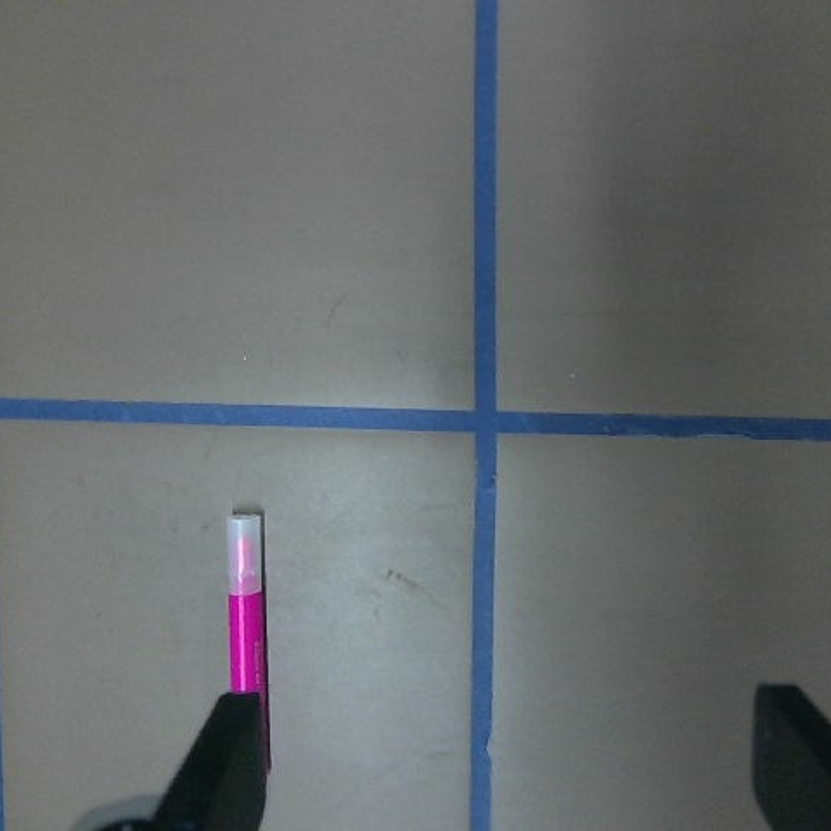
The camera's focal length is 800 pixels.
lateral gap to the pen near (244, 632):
left: 10.0 centimeters
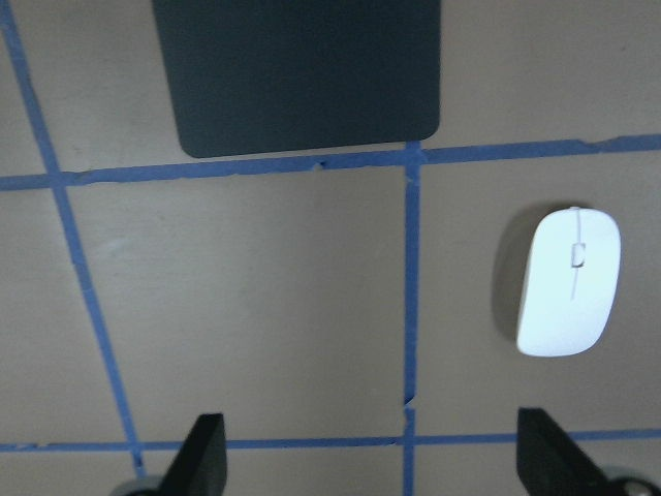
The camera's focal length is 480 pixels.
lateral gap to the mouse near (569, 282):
right: 14.3 centimeters
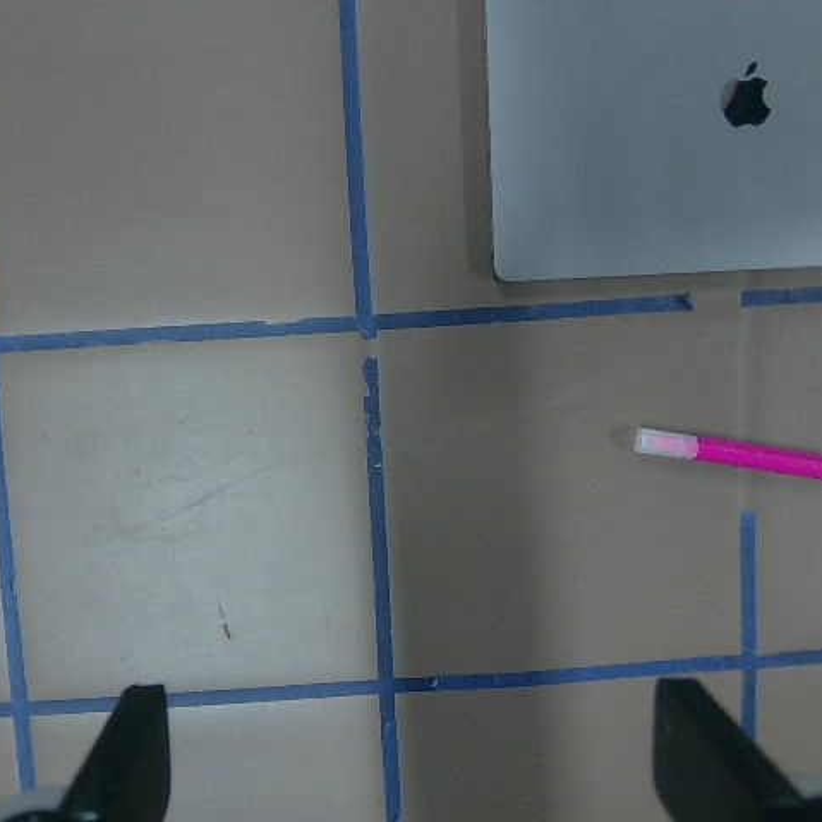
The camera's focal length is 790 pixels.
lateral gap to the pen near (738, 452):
right: 23.4 centimeters
